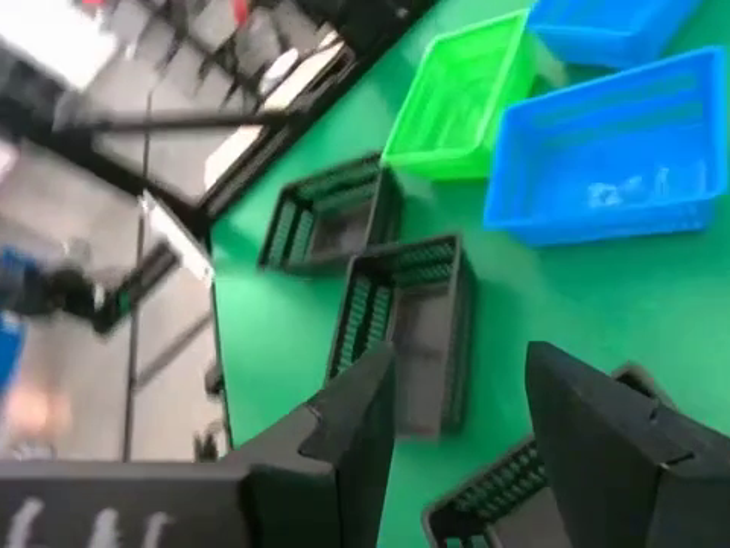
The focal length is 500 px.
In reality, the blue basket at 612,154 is 151 mm wide.
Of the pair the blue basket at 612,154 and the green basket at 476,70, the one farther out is the green basket.
